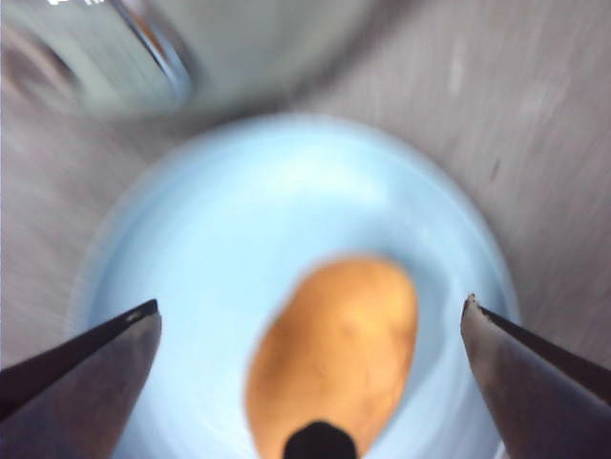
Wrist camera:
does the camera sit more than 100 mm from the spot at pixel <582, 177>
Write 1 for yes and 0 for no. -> 1
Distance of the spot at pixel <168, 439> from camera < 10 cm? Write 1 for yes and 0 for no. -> 0
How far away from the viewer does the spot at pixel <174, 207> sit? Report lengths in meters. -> 0.225 m
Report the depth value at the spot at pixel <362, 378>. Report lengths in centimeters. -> 14.7 cm
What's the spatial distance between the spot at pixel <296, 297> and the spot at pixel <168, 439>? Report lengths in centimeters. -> 10.4 cm
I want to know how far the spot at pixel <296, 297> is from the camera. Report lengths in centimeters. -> 16.4 cm
